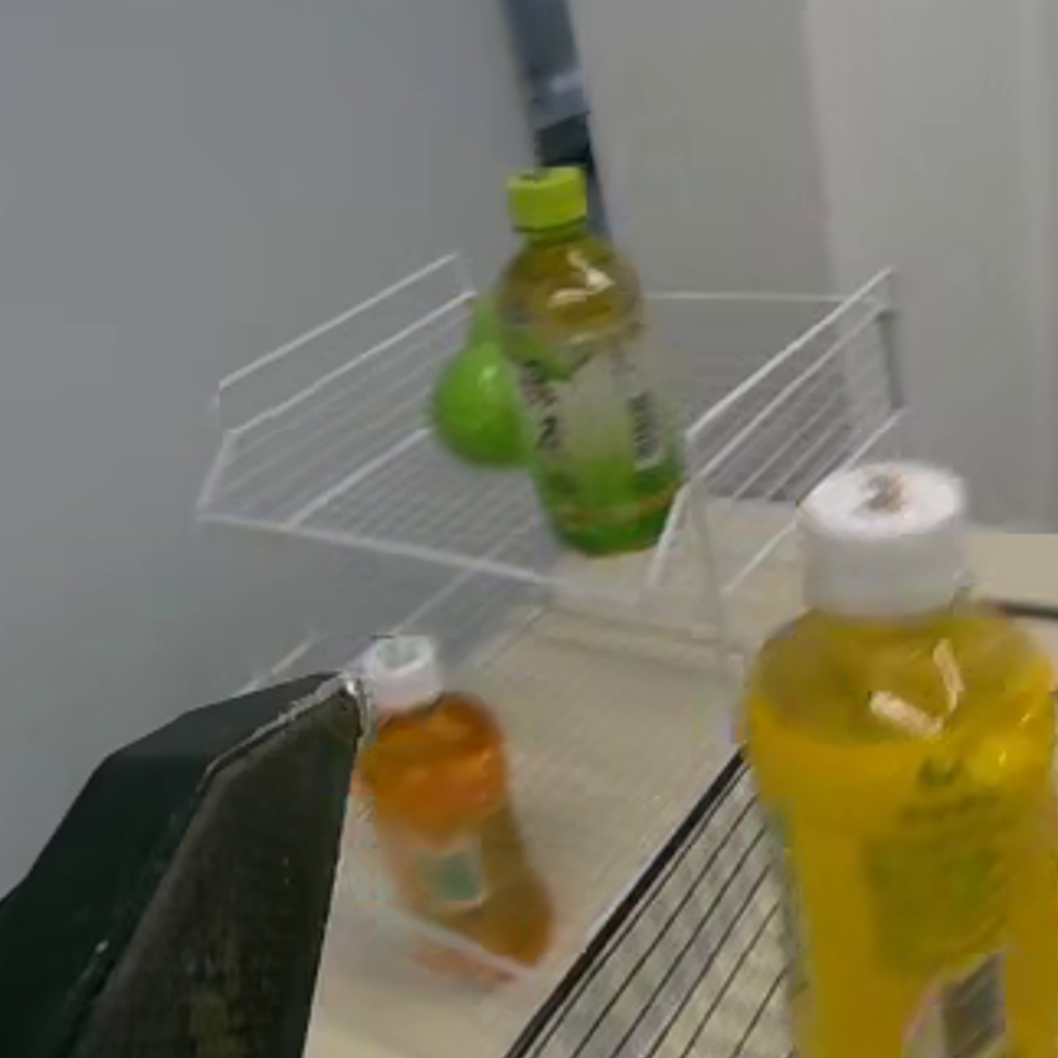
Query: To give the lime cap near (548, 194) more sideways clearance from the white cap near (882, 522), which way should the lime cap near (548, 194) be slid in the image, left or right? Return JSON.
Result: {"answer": "left"}
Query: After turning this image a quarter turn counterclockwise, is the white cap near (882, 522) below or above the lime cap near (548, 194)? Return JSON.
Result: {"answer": "above"}
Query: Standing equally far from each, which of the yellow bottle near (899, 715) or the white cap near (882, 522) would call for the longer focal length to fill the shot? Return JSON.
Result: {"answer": "the white cap"}
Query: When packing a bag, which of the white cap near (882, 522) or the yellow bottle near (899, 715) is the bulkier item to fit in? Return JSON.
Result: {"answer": "the yellow bottle"}
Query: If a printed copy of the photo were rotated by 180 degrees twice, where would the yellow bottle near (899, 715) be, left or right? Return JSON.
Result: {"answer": "right"}
